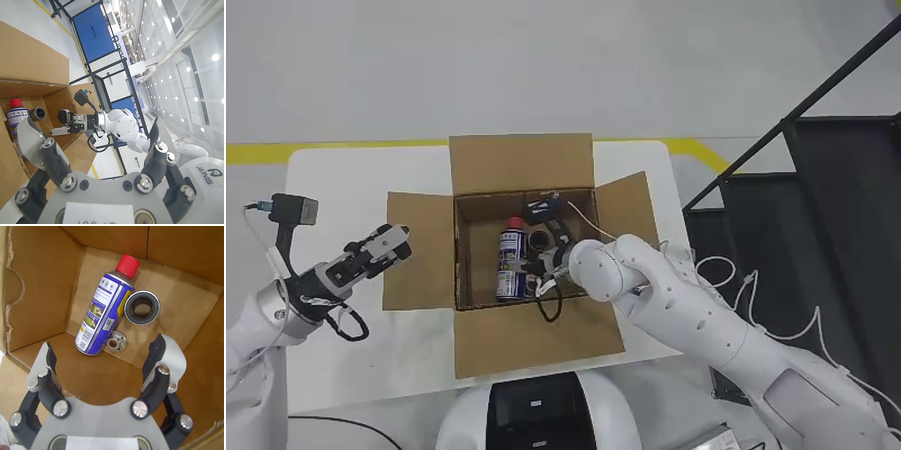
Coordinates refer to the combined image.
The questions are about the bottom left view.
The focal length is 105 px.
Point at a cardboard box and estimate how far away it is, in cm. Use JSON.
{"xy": [41, 279], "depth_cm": 17.2}
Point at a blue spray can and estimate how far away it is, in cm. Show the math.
Location: (104, 313)
Edge pixels: (81, 351), (132, 257)
Span in the image = √((132 − 81)² + (351 − 257)²) = 107 px
Actual span ≈ 19.2 cm
Depth = focal length × actual span ÷ span in the image = 105 × 19.2 ÷ 107 = 18.8 cm
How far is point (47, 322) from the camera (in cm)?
22.6
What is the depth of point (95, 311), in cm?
18.6
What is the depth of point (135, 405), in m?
0.054
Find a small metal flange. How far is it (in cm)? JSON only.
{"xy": [116, 343], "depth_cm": 23.9}
